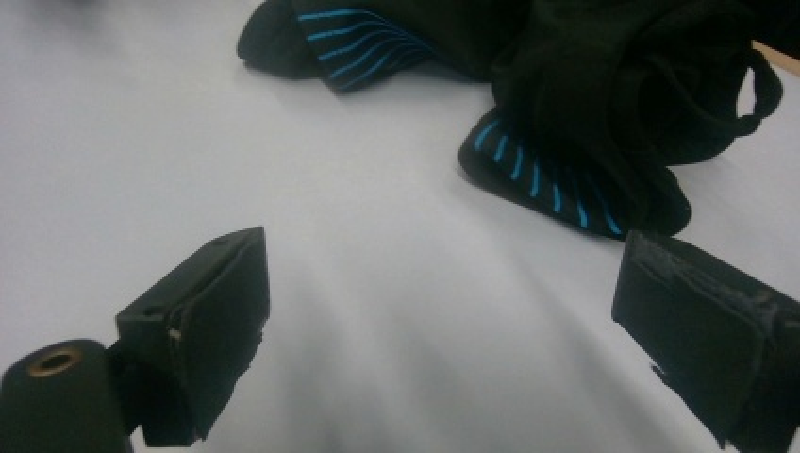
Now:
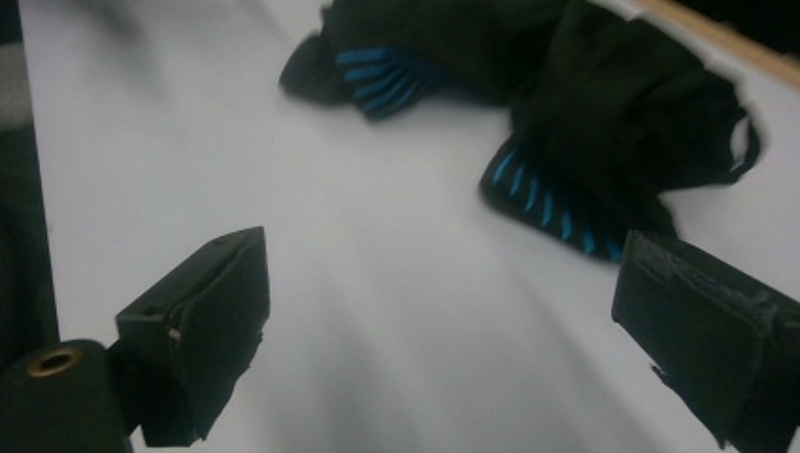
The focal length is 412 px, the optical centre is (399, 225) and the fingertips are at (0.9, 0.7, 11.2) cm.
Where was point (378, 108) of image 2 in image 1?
[347, 77]
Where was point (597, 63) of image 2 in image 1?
[587, 8]
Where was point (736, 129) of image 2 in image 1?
[744, 80]
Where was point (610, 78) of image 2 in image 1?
[603, 20]
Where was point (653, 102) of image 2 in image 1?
[656, 37]
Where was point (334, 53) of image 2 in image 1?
[296, 13]
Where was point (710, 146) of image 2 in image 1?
[719, 97]
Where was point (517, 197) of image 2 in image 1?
[502, 165]
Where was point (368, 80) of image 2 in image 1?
[335, 44]
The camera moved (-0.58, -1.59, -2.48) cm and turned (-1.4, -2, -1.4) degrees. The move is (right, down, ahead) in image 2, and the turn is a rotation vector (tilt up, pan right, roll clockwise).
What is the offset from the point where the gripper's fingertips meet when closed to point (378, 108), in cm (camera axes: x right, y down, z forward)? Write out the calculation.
Match in image 1: (347, 77)
Lens distortion: small
With the camera's turn undone = (347, 77) rotated by (1.4, 2, 1.4) degrees = (365, 65)
Parallax in y = 65 - 108 = -43 px
Pixels from centre = 65 - 225 = -160 px
Depth = (focal length * move down - pixels from centre * move ahead) / parallax = (412 * (-1.59) - (-160) * (-2.48)) / (-43) = (-655.08 - 396.8) / (-43) = -1051.88 / (-43) = 24.5 cm
Right of the camera = (x - centre x) * depth / focal length = (378 - 399) * 24.5 / 412 = -1.2 cm
Down from the camera = (y - centre y) * depth / focal length = (108 - 225) * 24.5 / 412 = -7.0 cm
Offset = (right, down, depth) - fingertips = (-1.2, -7.0, 24.5) - (0.9, 0.7, 11.2) = (-2.1, -7.7, 13.3) cm
Is that point where the fingertips would close? no
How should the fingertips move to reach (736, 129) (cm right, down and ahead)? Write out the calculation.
Match in image 1: (744, 80)
Lens distortion: small
With the camera's turn undone = (744, 80) rotated by (1.4, 2, 1.4) degrees = (776, 73)
Parallax in y = 73 - 129 = -56 px
Pixels from centre = 73 - 225 = -152 px
Depth = (focal length * move down - pixels from centre * move ahead) / parallax = (412 * (-1.59) - (-152) * (-2.48)) / (-56) = (-655.08 - 376.96) / (-56) = -1032.04 / (-56) = 18.4 cm
Right of the camera: about 15.3 cm
Down from the camera: about -4.4 cm
Offset = (right, down, depth) - fingertips = (15.3, -4.4, 18.4) - (0.9, 0.7, 11.2) = (14.4, -5.1, 7.2) cm
Is that point where the fingertips would close? no
